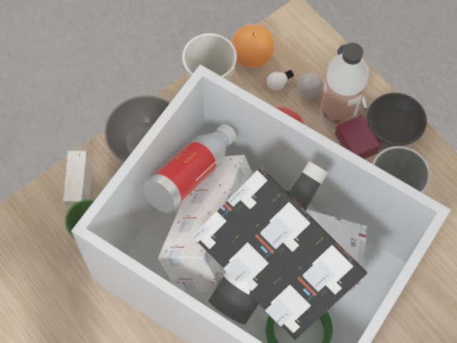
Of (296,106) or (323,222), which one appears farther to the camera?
(296,106)

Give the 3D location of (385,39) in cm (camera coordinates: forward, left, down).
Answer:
(233.3, -39.3, -33.1)

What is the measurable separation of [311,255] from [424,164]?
289mm

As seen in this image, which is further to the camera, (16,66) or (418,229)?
(16,66)

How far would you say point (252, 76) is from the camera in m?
1.560

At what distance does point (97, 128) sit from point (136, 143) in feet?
2.448

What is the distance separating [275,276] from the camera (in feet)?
3.978

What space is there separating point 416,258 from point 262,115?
11.43 inches

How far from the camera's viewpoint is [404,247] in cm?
138.3

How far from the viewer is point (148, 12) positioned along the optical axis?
236.4 cm

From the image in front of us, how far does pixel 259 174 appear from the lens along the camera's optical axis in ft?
3.914

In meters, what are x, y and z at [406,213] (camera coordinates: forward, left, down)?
(1.283, -0.246, 0.058)

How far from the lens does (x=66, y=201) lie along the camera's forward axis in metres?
1.391

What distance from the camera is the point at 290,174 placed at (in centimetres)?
141.2

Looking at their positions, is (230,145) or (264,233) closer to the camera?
(264,233)

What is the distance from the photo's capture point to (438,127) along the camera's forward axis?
223.4 centimetres

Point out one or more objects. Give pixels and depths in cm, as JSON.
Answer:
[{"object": "book", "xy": [279, 254], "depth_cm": 120.6}, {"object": "block", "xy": [358, 137], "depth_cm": 148.1}]

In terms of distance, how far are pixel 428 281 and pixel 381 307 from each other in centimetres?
26.7
